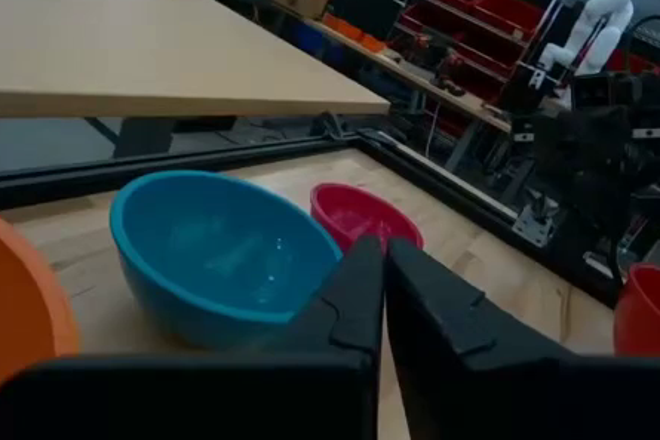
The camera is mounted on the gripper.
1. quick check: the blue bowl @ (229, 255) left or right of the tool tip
Left
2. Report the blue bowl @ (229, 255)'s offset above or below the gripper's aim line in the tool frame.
12.4 centimeters down
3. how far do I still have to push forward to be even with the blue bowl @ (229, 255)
22.5 centimeters
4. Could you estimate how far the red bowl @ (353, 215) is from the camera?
48.8 centimeters
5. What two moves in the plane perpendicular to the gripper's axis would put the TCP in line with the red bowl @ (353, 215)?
0.7 centimeters left and 14.7 centimeters down
